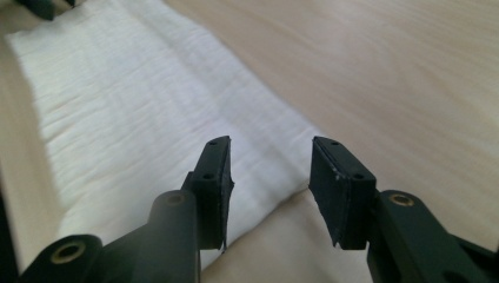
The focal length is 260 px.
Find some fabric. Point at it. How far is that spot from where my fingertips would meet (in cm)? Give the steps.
Where the fingertips would meet: pixel (269, 156), depth ≈ 11.2 cm
Fabric: pixel (144, 90), depth ≈ 19.4 cm
Forward = object depth - fingertip depth = 19.4 - 11.2 = 8.2 cm
Right of the fingertips ≈ -8.8 cm
Down from the fingertips ≈ -4.5 cm
Distance = √(forward² + right² + down²) = √(8.2² + (-8.8)² + (-4.5)²) = 12.8 cm
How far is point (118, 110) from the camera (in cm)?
18.7
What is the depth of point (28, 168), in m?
0.17
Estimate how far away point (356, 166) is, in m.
0.08
